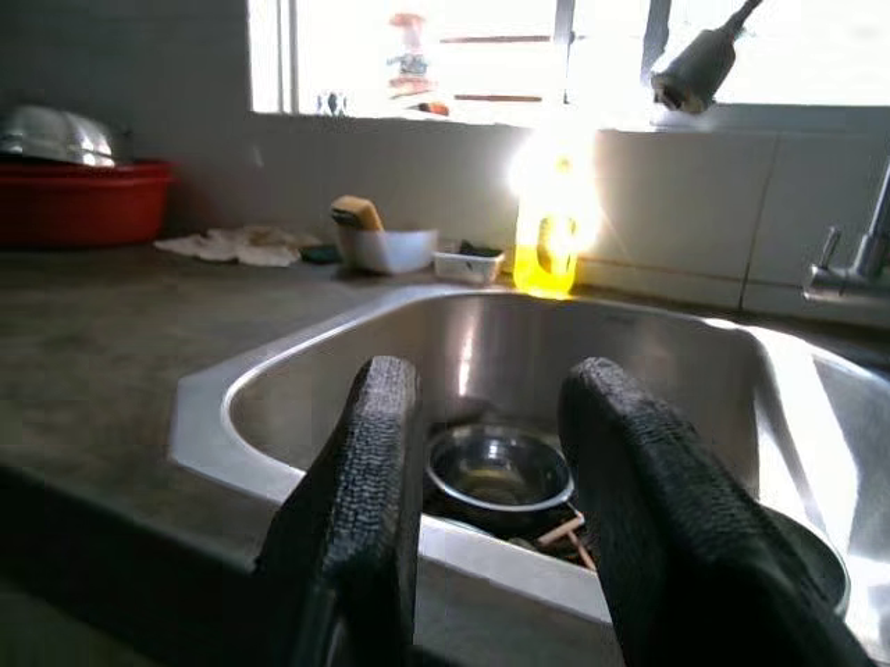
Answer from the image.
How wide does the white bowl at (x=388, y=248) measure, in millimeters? 53 millimeters
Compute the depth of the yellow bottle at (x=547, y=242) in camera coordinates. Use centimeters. 65.5 centimeters
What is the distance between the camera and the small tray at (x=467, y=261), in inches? 27.0 inches
